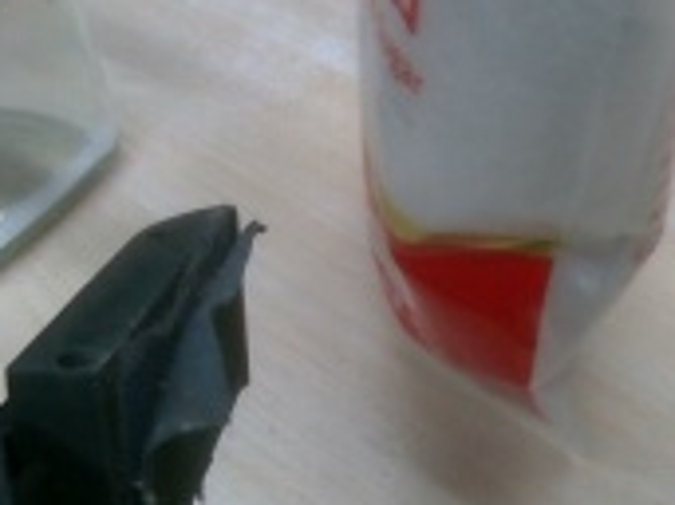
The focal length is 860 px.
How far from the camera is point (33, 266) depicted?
0.759 ft

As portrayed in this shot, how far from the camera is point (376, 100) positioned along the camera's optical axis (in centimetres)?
14.5

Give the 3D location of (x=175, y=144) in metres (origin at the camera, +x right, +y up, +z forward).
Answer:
(-0.047, 0.032, 0.260)

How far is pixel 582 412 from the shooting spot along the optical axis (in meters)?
0.184

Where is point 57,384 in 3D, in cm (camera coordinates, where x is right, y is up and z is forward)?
(-2.1, -1.0, 7.0)

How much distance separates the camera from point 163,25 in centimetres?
30.7

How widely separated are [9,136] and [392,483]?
0.129 meters

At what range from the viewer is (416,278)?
0.515 ft

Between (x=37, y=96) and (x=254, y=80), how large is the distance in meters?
0.074

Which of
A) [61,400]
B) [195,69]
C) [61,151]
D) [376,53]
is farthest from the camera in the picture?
[195,69]

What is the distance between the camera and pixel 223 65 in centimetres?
28.7

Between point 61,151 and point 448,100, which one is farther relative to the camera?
point 61,151

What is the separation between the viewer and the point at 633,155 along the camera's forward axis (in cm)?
11.8

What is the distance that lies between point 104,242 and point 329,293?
64 millimetres

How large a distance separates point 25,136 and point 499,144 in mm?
149

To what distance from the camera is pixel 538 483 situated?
0.571ft

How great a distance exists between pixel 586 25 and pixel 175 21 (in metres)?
0.231

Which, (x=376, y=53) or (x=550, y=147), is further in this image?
(x=376, y=53)

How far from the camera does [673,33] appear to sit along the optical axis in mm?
102

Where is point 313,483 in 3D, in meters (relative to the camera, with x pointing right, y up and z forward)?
(-0.004, -0.047, 0.180)

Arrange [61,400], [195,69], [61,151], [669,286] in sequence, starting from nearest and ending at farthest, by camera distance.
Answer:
[61,400] → [669,286] → [61,151] → [195,69]

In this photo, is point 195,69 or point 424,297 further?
point 195,69

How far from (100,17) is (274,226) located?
0.433ft
